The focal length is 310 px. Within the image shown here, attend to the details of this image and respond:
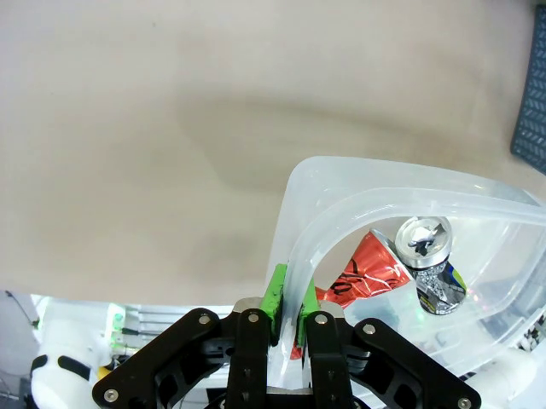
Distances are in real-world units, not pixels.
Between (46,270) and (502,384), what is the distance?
2.747 ft

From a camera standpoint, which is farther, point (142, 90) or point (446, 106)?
point (446, 106)

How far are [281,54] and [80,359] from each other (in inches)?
19.62

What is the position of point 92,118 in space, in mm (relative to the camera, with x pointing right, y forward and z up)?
(-174, 254, 88)

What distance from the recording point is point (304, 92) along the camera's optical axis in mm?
294

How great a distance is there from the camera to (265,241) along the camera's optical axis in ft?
1.215

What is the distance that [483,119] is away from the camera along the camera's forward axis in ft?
1.185

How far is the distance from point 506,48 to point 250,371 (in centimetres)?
50.1

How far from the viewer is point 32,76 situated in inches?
8.46

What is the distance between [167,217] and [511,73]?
520 millimetres

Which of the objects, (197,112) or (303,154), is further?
(303,154)

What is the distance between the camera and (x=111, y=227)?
1.027 ft

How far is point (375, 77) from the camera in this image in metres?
0.301

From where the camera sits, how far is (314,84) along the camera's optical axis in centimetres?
29.2

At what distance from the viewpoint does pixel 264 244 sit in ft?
1.222

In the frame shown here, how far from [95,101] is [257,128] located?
0.533 ft

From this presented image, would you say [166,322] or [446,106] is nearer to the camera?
[446,106]

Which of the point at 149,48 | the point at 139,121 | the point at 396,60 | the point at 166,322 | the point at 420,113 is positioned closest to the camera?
the point at 149,48

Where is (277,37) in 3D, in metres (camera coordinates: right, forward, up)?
(0.005, 0.261, 0.162)

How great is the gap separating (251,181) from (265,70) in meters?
0.118

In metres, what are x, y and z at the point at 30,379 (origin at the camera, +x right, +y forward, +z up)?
(-0.388, 0.326, -0.273)

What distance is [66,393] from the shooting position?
31.5 centimetres

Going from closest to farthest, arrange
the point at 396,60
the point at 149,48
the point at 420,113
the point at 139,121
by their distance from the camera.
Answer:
the point at 149,48 < the point at 139,121 < the point at 396,60 < the point at 420,113
